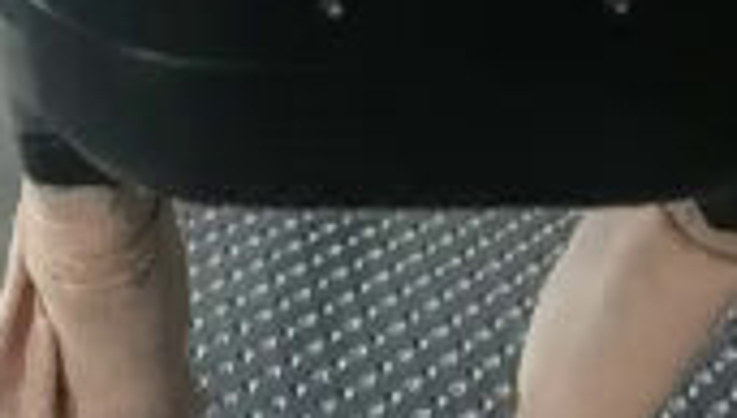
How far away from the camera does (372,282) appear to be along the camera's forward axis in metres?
0.614

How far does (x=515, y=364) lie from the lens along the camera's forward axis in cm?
58.0

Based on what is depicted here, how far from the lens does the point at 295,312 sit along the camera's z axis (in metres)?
0.578

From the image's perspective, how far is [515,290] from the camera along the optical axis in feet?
2.082

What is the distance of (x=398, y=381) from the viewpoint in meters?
0.549

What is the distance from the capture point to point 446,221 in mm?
680

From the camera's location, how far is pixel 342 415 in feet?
1.704
